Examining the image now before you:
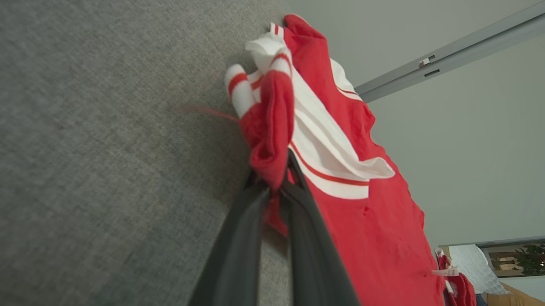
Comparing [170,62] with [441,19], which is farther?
[441,19]

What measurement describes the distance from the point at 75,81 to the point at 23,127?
0.02 m

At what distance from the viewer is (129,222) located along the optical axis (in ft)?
0.25

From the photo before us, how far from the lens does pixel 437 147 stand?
71.8 centimetres

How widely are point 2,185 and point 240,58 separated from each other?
12.2 cm

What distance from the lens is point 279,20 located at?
0.22 m

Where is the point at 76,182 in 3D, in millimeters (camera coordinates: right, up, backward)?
(-58, -9, -68)

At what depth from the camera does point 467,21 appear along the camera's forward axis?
18.71 inches

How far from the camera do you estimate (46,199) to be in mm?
62

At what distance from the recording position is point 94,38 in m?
0.08

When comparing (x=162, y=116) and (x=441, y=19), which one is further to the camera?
(x=441, y=19)

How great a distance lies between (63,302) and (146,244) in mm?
25

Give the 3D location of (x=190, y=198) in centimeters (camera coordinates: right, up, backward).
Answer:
(-3.3, -1.8, -9.4)

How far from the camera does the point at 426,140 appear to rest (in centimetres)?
71.0

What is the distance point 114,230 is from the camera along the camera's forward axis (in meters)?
0.07

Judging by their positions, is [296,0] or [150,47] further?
[296,0]

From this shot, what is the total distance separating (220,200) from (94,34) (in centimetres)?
8.0

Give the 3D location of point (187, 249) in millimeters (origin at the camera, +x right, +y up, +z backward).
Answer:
(-32, -36, -89)

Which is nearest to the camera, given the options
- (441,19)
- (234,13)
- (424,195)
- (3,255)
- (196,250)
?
(3,255)

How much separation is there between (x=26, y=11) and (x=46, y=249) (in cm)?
7.3

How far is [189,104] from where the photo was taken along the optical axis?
0.10 metres

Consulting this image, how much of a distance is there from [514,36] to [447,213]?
0.68 m

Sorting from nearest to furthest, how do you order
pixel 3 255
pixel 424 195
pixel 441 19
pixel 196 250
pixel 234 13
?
pixel 3 255, pixel 196 250, pixel 234 13, pixel 441 19, pixel 424 195
